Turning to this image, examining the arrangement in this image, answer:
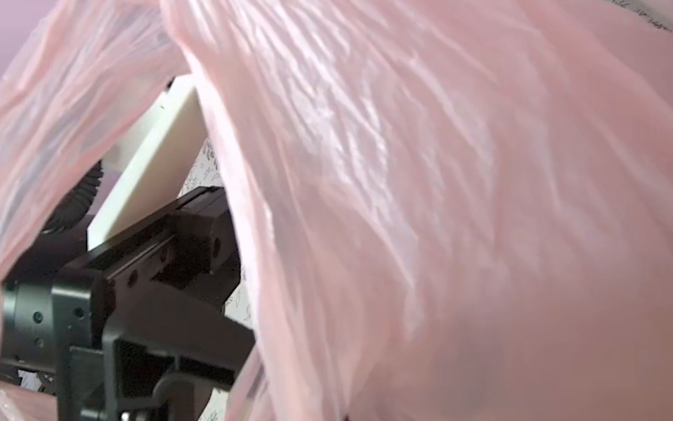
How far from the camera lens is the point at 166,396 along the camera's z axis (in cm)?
12.0

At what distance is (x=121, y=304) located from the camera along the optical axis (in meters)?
0.112

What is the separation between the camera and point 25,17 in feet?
1.823

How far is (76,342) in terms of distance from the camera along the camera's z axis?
125 millimetres

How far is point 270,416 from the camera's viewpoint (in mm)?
88

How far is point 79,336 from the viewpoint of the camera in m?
0.124
